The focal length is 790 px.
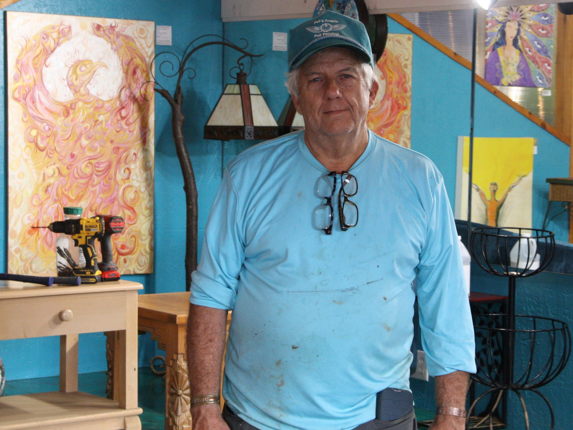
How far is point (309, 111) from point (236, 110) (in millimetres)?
3535

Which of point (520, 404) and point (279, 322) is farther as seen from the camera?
point (520, 404)

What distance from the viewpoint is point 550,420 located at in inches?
162

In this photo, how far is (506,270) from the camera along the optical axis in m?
3.75

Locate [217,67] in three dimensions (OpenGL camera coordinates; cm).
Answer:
(-50, 107, -574)

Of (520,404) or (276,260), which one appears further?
(520,404)

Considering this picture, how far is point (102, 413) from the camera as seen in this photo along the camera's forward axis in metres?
2.95

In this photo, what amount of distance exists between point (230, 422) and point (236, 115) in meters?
3.68

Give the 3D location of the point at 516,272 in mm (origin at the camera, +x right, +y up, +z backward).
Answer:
(1142, -284, -3877)

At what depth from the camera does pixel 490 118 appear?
172 inches

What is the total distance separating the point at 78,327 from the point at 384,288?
5.09ft

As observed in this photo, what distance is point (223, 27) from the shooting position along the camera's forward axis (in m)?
5.79

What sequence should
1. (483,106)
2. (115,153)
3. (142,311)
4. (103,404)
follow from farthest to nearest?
(115,153) > (483,106) > (142,311) > (103,404)

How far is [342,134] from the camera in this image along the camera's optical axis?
1.77 metres

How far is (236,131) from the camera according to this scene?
17.4ft

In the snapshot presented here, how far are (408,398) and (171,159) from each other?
161 inches

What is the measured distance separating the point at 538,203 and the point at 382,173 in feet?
8.34

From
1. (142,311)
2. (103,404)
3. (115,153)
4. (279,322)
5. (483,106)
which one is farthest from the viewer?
(115,153)

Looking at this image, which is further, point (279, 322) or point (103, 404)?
point (103, 404)

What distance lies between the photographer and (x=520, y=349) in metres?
4.27

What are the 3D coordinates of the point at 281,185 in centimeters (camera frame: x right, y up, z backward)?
(-1, 7, -180)

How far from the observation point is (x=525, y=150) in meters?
4.21

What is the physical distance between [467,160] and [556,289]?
0.89 m
